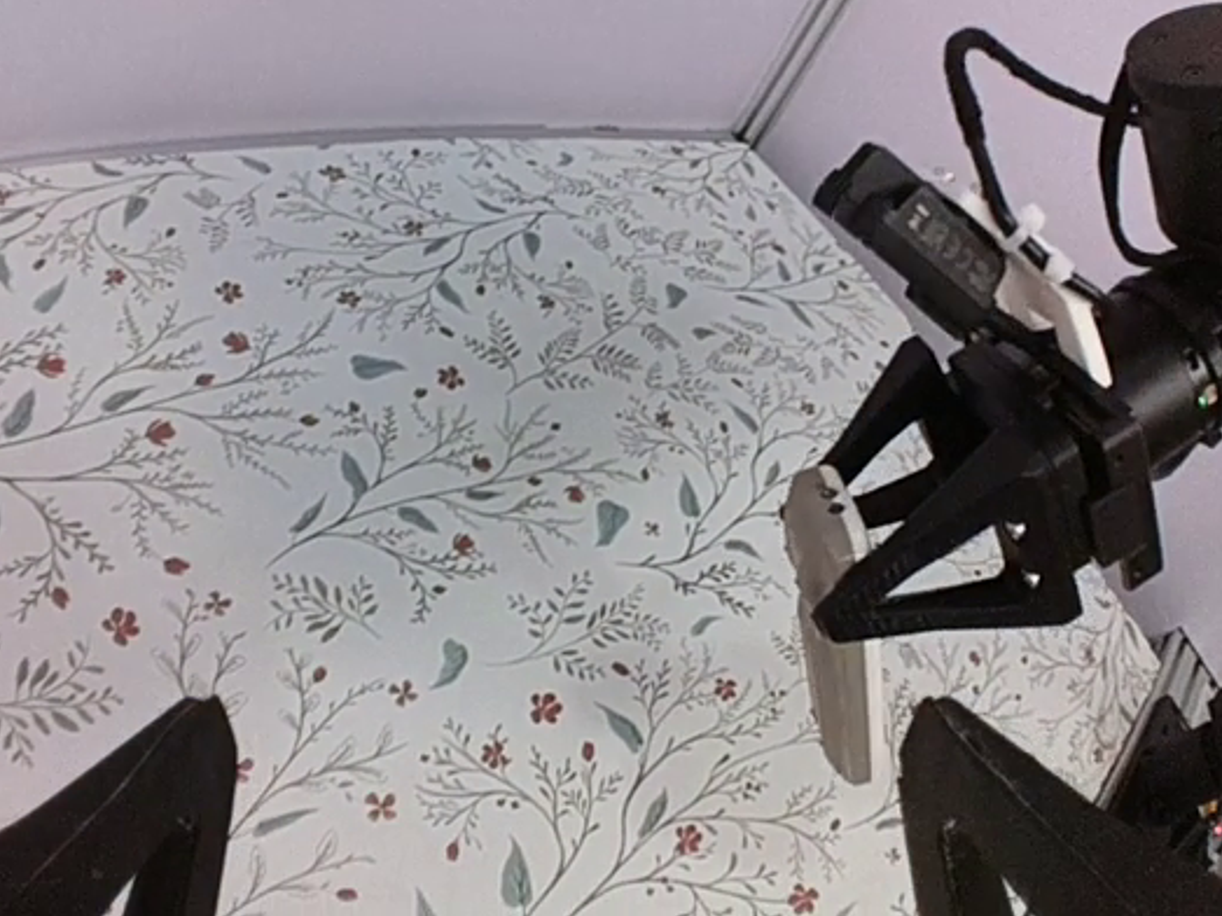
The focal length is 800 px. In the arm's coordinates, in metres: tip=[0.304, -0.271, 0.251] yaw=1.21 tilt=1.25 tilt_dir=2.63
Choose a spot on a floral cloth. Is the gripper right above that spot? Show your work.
Floral cloth: pixel (398, 452)
Spot straight below the gripper: (318, 890)
Gap right in the image ≈ 0.008 m
Gap up in the image ≈ 0.228 m
Image right, in the arm's axes = (cos(yaw), sin(yaw)) = (cos(1.21), sin(1.21)) = (0.353, 0.936)
Image up, in the arm's axes = (-sin(yaw), cos(yaw)) = (-0.936, 0.353)
Move = gap right × image right + gap up × image up = 0.008 × (0.353, 0.936) + 0.228 × (-0.936, 0.353) = (-0.211, 0.088) m
New position = tip + move = (0.304, -0.271) + (-0.211, 0.088) = (0.093, -0.183) m
Distance to move = √((-0.211)² + 0.088²) = 0.229 m
Lined up (within 0.02 m)? 0.229 ≥ 0.02, so no
